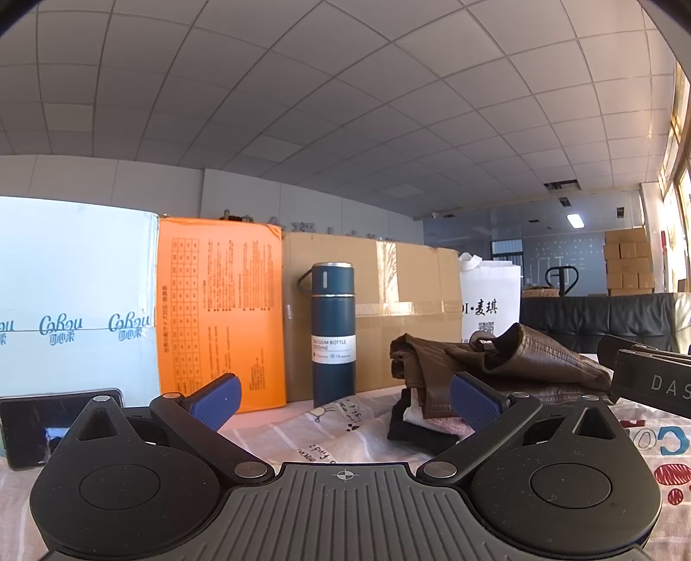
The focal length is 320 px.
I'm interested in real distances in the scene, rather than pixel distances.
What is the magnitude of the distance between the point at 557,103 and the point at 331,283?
9.961 feet

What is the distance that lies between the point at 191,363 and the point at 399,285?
0.395m

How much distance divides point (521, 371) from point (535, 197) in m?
5.539

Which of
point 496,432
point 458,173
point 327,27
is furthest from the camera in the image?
point 458,173

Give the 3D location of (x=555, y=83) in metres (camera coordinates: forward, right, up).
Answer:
(1.796, 1.720, 1.753)

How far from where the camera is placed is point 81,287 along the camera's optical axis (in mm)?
260

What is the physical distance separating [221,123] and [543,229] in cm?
549.6

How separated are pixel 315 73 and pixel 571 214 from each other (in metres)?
4.901

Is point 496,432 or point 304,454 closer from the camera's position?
point 496,432

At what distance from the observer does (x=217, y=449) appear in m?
0.068

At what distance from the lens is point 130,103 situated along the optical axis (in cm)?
201.8

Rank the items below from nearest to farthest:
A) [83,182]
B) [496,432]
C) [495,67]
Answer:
[496,432] < [495,67] < [83,182]

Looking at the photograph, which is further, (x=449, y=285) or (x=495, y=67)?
(x=495, y=67)

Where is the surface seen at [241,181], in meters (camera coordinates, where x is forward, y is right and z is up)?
(4.064, -1.439, 1.579)

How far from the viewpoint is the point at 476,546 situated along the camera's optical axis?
4.0 cm

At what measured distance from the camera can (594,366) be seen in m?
0.262

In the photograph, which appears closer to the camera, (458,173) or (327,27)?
(327,27)

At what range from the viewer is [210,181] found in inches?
148.66

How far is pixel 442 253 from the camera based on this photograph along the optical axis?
2.262ft

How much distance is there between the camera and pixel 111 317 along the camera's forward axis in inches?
11.39

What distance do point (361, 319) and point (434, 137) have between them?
10.621 ft

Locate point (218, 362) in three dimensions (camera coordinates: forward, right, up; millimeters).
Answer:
(432, -183, -94)

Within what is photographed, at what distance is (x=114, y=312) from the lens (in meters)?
0.293
